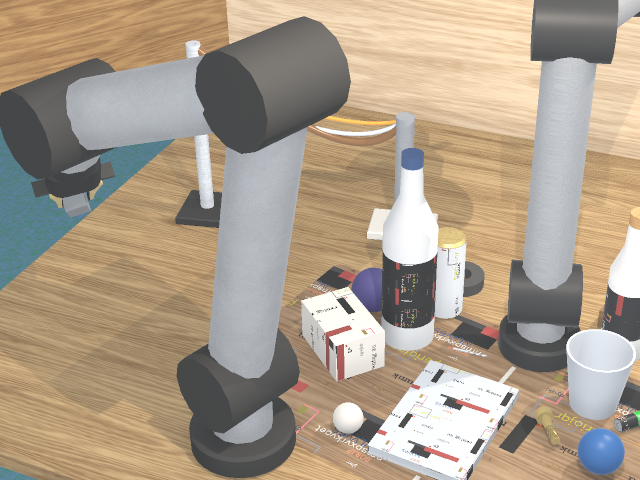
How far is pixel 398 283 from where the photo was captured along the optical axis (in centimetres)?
152.3

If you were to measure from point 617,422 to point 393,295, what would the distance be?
34.2 cm

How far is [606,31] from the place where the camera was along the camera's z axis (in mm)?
1289

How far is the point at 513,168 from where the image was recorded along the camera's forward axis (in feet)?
6.601

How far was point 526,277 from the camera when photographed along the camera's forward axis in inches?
58.88

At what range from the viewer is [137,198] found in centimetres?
195.2

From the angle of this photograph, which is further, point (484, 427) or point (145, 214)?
point (145, 214)

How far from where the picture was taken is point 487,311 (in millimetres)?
1657

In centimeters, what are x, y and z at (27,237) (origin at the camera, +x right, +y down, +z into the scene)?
(-86.3, -0.7, 326.0)

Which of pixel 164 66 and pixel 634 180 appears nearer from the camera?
pixel 164 66

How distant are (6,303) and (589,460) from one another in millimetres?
900

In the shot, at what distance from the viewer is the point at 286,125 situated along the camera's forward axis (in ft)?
3.440

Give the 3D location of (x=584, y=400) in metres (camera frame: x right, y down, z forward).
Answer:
(0.344, 0.209, 1.439)

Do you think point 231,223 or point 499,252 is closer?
point 231,223

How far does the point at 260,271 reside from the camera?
3.939ft

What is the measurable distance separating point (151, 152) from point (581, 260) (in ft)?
7.132

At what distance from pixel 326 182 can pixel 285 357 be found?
678 mm
